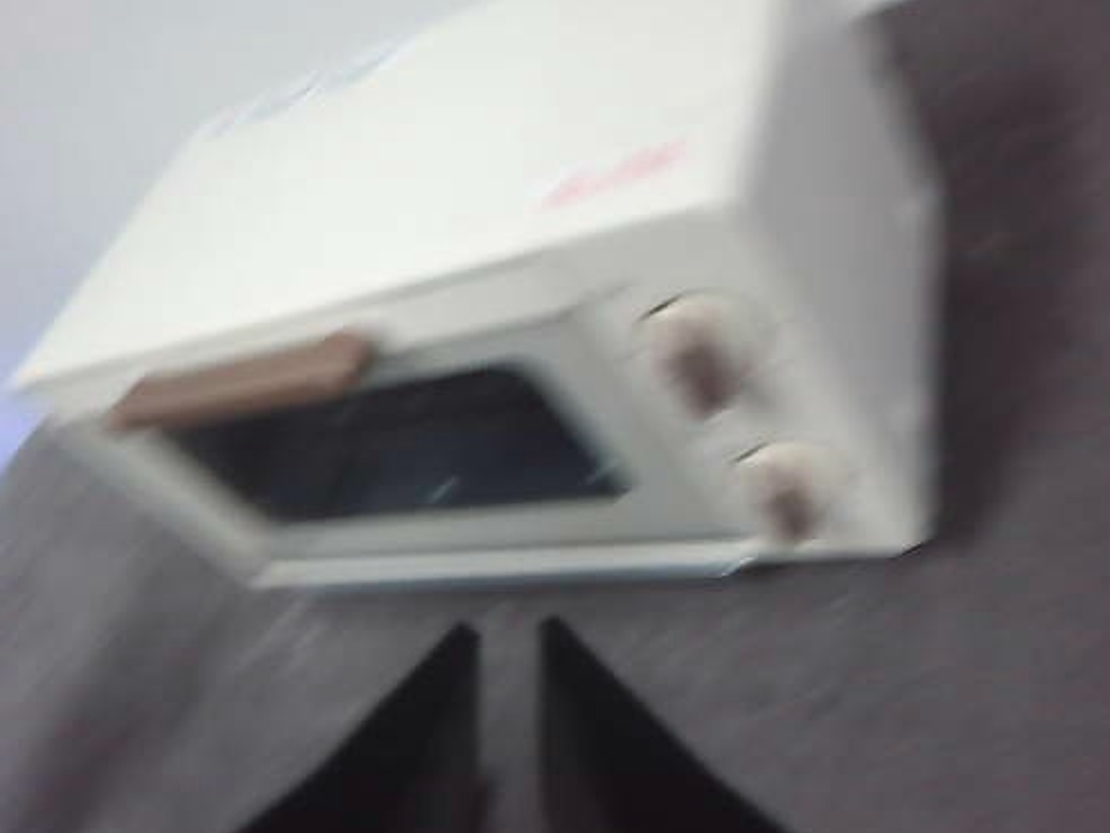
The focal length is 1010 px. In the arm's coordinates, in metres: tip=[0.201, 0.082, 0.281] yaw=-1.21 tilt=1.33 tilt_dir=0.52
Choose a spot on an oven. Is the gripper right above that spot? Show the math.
Oven: pixel (511, 165)
Going straight down, the gripper lands: below the image
Offset right in the image ≈ -0.024 m
Offset up in the image ≈ 0.245 m
Image right, in the arm's axes = (cos(yaw), sin(yaw)) = (cos(-1.21), sin(-1.21)) = (0.353, -0.936)
Image up, in the arm's axes = (-sin(yaw), cos(yaw)) = (0.936, 0.353)
Move = offset right × image right + offset up × image up = -0.024 × (0.353, -0.936) + 0.245 × (0.936, 0.353) = (0.221, 0.109) m
New position = tip + move = (0.201, 0.082) + (0.221, 0.109) = (0.422, 0.191) m
Distance to move = √(0.221² + 0.109²) = 0.246 m
Lined up (within 0.02 m)? 0.246 ≥ 0.02, so no
